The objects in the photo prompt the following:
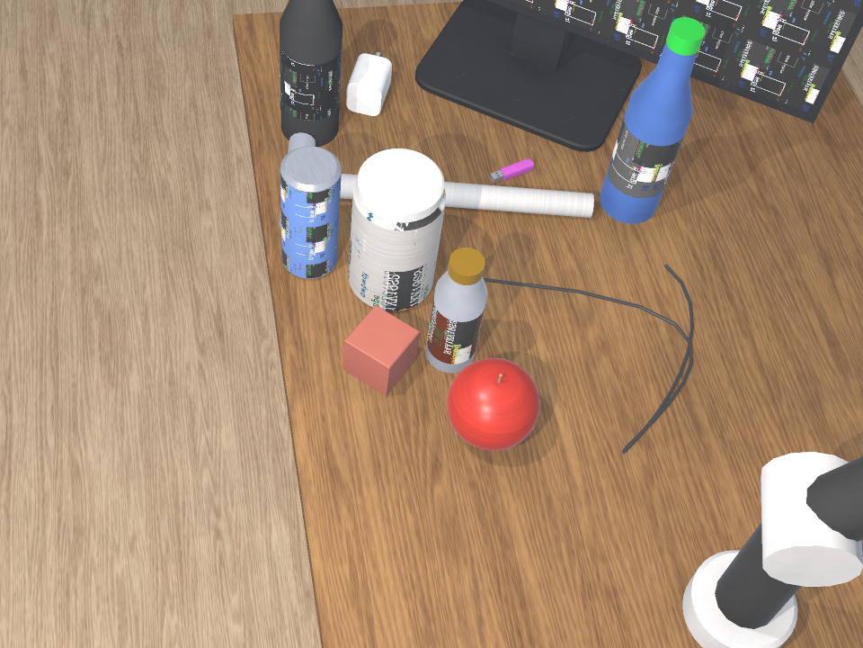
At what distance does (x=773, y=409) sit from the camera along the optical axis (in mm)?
1107

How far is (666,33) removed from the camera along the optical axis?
3.956ft

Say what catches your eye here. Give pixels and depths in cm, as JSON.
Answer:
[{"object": "jar", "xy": [395, 229], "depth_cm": 102.4}]

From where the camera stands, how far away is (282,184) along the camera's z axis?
1.049m

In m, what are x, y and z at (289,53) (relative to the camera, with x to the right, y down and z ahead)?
(-0.134, -0.257, 1.139)

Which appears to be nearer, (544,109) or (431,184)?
(431,184)

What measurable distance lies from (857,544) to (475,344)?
1.278ft

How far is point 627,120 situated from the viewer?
1.129 metres

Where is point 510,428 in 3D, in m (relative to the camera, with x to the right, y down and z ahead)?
(0.066, 0.088, 1.005)

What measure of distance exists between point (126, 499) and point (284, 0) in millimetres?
1092

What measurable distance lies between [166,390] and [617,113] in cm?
86.8

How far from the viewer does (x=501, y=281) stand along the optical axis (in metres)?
1.158

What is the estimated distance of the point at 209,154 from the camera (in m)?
2.100

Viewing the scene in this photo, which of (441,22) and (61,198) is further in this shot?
(61,198)

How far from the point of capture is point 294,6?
1.107m

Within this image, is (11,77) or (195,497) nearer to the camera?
(195,497)

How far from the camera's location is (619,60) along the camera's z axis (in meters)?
1.340

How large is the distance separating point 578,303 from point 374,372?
0.224 metres
